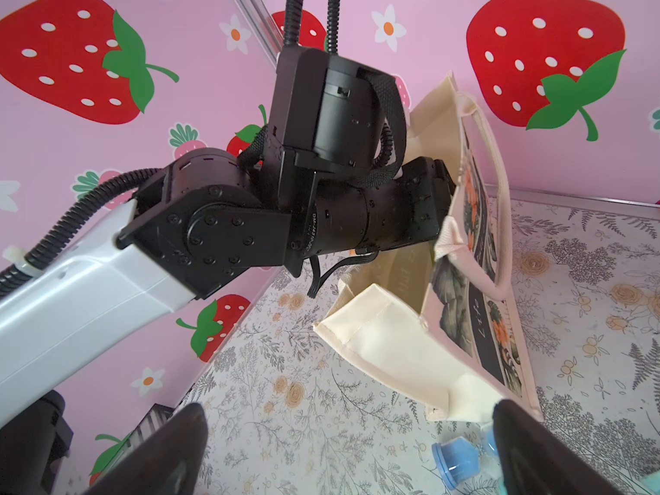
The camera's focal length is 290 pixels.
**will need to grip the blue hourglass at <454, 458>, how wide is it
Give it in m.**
0.051 metres

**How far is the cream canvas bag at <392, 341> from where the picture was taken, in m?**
0.262 metres

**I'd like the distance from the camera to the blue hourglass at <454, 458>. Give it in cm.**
33.3 centimetres

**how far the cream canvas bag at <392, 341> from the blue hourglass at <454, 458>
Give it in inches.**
7.1 inches

